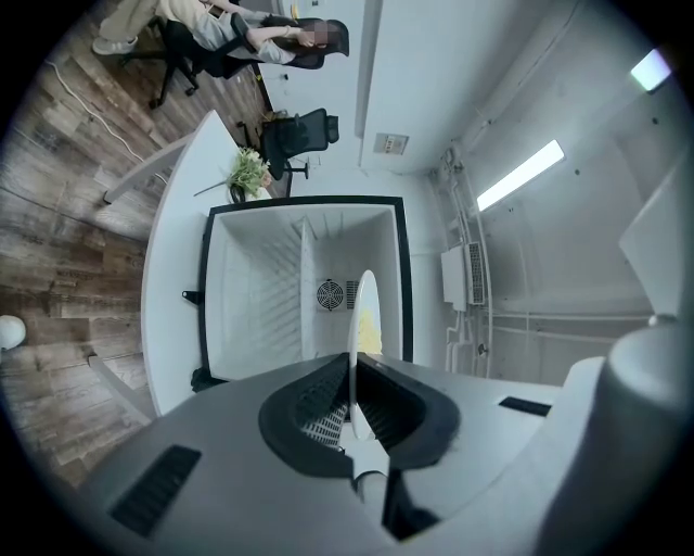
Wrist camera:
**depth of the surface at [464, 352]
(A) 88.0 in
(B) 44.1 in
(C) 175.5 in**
(A)

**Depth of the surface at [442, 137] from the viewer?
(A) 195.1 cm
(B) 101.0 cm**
(A)

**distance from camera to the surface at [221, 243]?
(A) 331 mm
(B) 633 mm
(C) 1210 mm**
(A)

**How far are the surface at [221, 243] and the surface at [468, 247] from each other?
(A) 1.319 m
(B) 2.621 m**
(B)

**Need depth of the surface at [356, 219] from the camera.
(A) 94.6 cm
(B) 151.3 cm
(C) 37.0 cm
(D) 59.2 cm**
(C)

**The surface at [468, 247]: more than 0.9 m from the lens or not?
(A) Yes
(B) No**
(A)

